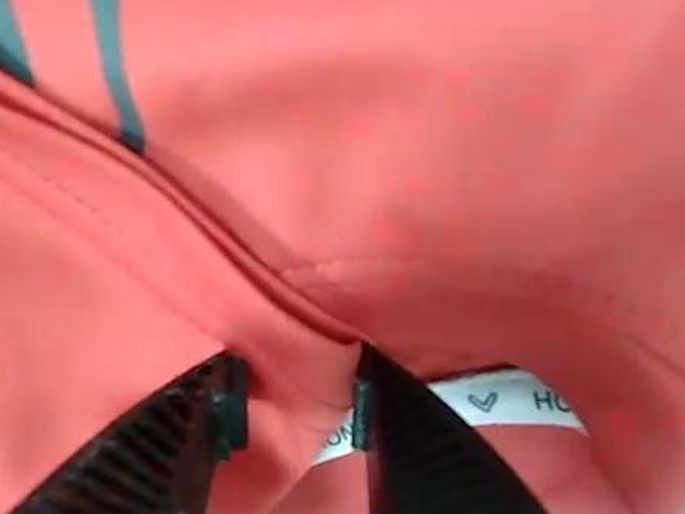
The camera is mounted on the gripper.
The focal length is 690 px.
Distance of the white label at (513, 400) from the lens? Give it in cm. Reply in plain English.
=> It's 12.0 centimetres away.
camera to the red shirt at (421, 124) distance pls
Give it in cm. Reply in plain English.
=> Somewhere near 10.7 centimetres.
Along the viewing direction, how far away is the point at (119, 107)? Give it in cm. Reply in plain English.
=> The point at (119, 107) sits about 10.8 centimetres away.
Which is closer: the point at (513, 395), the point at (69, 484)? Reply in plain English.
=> The point at (69, 484) is closer.
